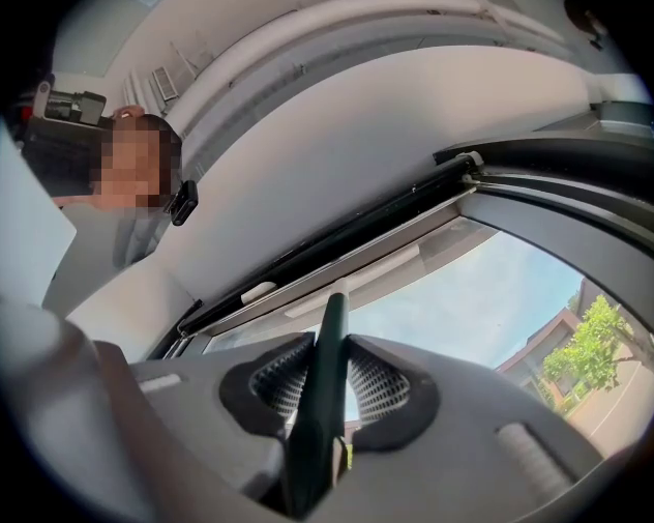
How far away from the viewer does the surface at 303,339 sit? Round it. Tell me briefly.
Estimated at 9 centimeters.
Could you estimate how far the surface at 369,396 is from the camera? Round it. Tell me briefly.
Close to 8 centimeters.
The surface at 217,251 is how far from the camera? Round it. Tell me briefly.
Roughly 40 centimeters from the viewpoint.
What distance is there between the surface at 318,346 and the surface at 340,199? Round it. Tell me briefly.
Roughly 30 centimeters in a straight line.
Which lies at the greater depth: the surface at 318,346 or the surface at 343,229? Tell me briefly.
Probably the surface at 343,229.
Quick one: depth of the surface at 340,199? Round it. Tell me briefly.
Approximately 33 centimeters.
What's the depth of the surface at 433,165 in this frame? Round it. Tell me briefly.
Depth: 27 centimeters.
